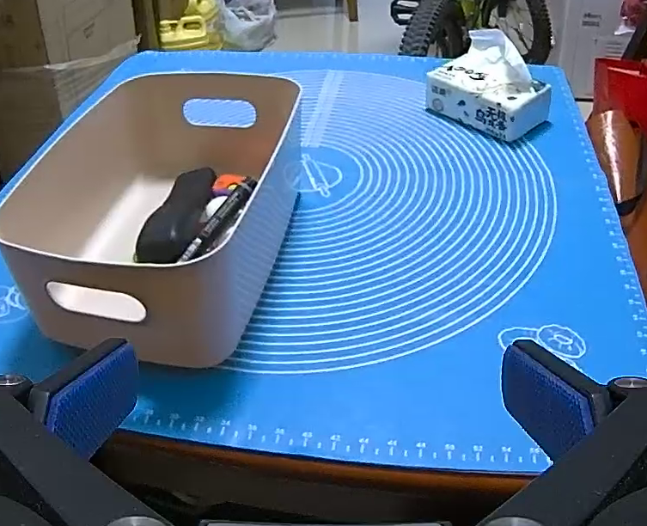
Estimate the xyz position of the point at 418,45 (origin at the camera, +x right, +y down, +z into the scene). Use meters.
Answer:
(0.153, -0.348, 0.987)

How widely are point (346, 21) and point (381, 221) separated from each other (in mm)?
1977

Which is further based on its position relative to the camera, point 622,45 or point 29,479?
point 622,45

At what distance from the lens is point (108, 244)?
1.994 ft

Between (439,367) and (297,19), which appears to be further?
(297,19)

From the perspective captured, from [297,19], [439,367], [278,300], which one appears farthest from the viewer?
[297,19]

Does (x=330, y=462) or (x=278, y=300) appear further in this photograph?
(x=278, y=300)

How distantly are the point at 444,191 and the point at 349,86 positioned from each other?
27.9 cm

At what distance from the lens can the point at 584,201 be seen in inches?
25.05

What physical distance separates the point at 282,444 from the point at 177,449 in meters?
0.08

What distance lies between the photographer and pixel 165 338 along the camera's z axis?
0.46m

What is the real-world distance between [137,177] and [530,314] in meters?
0.43

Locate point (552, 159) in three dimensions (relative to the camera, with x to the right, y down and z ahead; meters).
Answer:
(0.264, -0.116, 0.700)

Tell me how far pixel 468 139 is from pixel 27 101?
1021 millimetres

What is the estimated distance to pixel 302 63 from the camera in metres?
0.93

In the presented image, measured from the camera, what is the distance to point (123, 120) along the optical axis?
2.112 feet

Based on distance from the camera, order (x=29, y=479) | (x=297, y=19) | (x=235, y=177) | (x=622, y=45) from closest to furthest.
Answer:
1. (x=29, y=479)
2. (x=235, y=177)
3. (x=622, y=45)
4. (x=297, y=19)

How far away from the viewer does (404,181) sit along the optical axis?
26.81 inches

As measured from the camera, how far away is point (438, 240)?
23.67 inches

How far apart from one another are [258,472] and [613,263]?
0.37 meters

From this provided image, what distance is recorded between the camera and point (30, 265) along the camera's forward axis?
1.418ft

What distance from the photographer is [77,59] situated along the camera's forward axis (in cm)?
130.5

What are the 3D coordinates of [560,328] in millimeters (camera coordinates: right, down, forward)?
(195, 57, 505)
